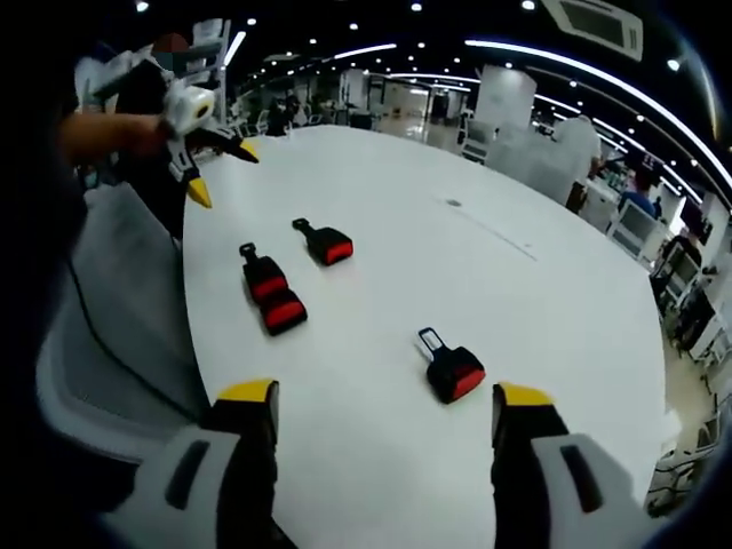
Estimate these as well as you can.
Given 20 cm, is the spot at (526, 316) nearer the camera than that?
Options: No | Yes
No
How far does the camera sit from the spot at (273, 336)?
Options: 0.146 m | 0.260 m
0.260 m
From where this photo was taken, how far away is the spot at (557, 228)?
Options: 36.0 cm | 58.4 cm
58.4 cm
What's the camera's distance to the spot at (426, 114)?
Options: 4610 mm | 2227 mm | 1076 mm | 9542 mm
4610 mm
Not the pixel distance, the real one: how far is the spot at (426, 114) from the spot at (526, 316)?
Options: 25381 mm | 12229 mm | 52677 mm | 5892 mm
5892 mm
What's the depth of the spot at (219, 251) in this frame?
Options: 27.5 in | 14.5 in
14.5 in
